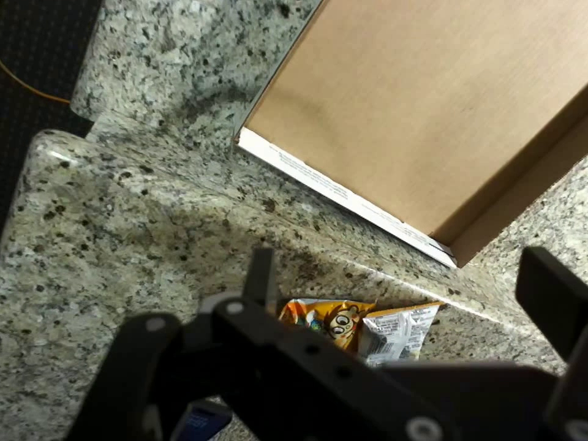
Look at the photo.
> distance from camera to the cardboard box @ x=441, y=92? Measure in cm. Answer in JSON.
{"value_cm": 45.6}
> Tell me the distance between the camera and pixel x=111, y=162. Measure in cm. Answer in JSON.
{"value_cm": 35.4}
> how far away is pixel x=72, y=40 from the cardboard box @ x=441, y=92
Measure in cm. Answer in JSON.
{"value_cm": 109.9}
> how far is pixel x=111, y=162 from pixel x=429, y=250 in real life
Measure in cm. Answer in JSON.
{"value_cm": 37.0}
> Identify the one closer to the camera: pixel x=429, y=250 or pixel x=234, y=262. Answer in JSON.
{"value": "pixel x=234, y=262"}
> Work out whether pixel x=72, y=40 or pixel x=255, y=256 is the more distant one. Answer in JSON.
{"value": "pixel x=72, y=40"}
> Pixel x=414, y=273 is how far from the camera? Measure in cm. Answer in JSON.
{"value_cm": 47.6}
